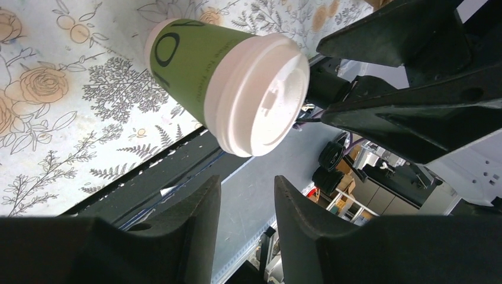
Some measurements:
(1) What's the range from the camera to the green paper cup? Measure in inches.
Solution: The camera is 5.8 inches from the green paper cup.
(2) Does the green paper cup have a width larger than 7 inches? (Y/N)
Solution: N
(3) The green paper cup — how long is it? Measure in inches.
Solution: 4.8 inches.
